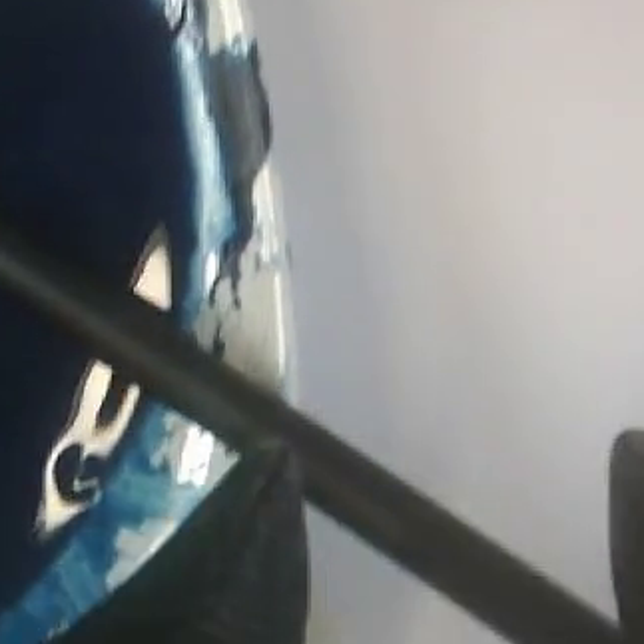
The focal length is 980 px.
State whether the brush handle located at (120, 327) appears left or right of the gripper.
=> left
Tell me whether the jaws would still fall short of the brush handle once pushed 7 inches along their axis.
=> no
